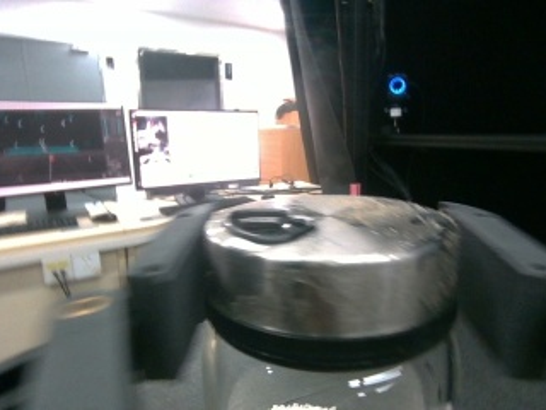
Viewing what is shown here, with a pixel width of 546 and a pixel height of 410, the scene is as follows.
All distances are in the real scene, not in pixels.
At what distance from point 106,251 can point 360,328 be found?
4.968 ft

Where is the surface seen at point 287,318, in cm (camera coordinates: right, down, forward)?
(0.3, 2.1, 6.8)

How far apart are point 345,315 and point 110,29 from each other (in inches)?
130.12

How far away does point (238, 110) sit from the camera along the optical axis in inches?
75.48

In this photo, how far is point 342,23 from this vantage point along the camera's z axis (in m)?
1.383

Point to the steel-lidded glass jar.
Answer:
(326, 274)

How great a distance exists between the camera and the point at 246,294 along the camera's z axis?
0.072 m

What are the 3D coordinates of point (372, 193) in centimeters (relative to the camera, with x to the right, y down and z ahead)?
(41.3, -4.5, 151.6)

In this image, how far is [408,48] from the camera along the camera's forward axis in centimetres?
133.2

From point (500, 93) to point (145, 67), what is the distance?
2.564 meters

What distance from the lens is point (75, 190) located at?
1.666 m

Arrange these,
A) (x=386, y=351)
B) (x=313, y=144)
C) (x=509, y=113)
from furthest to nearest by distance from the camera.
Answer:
(x=313, y=144)
(x=509, y=113)
(x=386, y=351)

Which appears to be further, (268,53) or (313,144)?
(268,53)

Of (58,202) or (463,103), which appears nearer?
(463,103)

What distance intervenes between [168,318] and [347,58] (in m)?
1.470

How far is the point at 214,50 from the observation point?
10.161ft

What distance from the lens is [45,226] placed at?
1.479 m

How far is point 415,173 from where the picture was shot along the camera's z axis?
1.463 m
